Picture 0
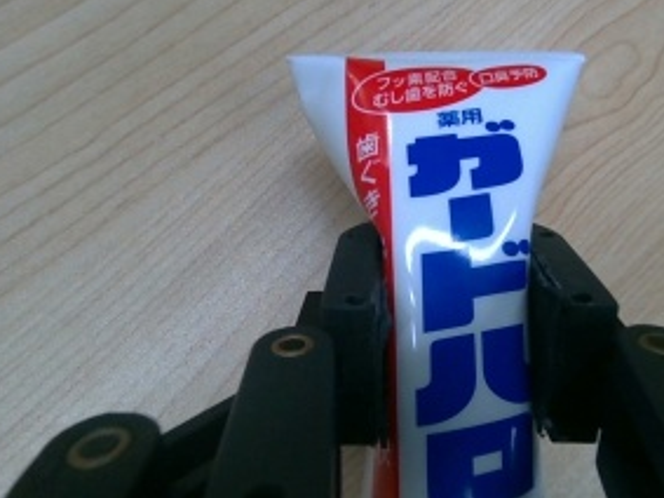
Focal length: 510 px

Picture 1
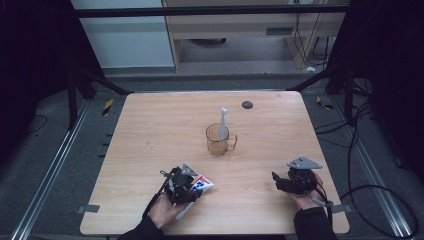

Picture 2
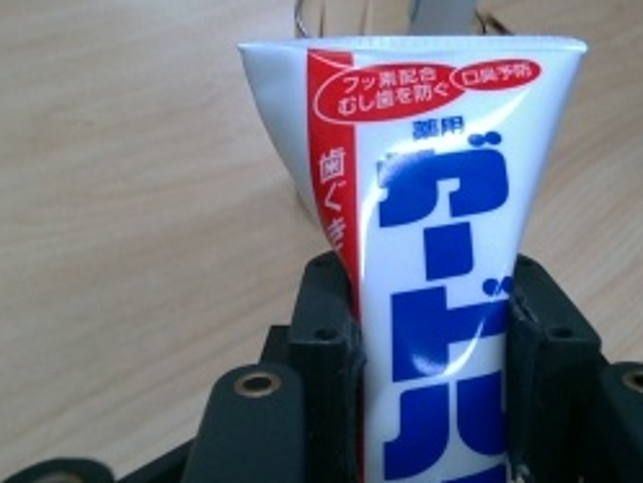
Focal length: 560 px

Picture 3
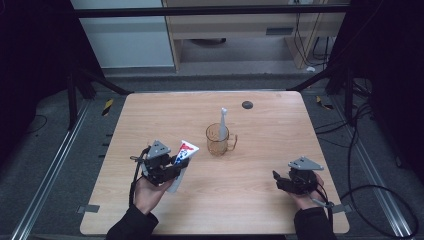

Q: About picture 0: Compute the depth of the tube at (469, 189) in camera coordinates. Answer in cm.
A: around 8.4 centimetres
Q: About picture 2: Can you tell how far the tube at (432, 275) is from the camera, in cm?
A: around 8.5 centimetres
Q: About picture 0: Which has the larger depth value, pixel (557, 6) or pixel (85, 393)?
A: pixel (557, 6)
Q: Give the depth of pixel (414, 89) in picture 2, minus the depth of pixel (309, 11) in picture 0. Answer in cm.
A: -6.0 centimetres
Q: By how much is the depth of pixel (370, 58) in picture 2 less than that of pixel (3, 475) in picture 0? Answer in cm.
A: 3.4 centimetres
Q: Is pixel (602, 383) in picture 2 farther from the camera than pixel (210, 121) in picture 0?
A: no
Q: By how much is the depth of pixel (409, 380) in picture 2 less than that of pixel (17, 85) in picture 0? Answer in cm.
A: 5.2 centimetres
